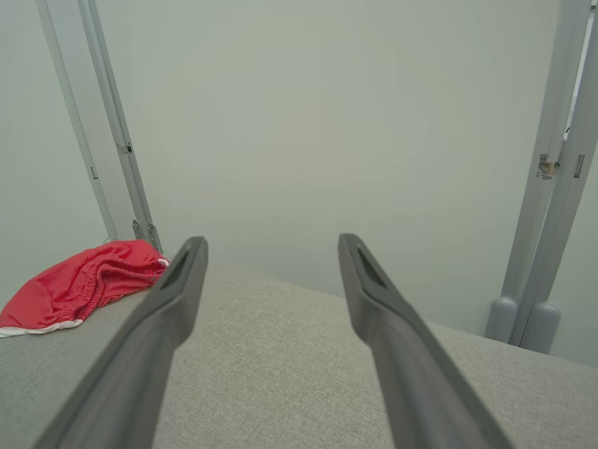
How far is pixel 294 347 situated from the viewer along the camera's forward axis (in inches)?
14.09

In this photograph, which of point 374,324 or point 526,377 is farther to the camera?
point 526,377

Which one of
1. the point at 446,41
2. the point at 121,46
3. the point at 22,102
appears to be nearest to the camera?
the point at 446,41

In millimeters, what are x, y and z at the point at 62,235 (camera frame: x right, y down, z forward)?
(-629, 29, 806)

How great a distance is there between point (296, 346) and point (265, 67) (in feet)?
1.786

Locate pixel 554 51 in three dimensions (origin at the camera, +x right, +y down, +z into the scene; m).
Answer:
(0.347, -0.236, 0.468)

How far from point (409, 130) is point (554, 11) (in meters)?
0.236

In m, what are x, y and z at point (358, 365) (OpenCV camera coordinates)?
(0.058, 0.139, 0.336)

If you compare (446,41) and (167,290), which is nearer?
(167,290)

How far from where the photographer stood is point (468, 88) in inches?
20.83

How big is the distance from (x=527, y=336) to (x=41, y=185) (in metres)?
1.104

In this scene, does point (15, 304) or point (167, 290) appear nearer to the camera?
point (167, 290)

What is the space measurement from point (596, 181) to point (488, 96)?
0.198 m

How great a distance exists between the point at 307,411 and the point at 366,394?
5.7cm

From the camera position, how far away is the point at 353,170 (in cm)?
66.4

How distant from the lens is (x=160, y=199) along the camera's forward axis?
97.4 cm

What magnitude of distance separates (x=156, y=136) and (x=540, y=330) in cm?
96.7

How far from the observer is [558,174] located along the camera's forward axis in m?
0.528

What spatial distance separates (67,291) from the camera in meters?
0.451

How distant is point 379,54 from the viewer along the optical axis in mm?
563

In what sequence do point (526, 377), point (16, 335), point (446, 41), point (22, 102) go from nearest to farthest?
point (526, 377), point (16, 335), point (446, 41), point (22, 102)

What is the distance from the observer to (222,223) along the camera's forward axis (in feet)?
2.914

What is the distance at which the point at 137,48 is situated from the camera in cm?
78.5
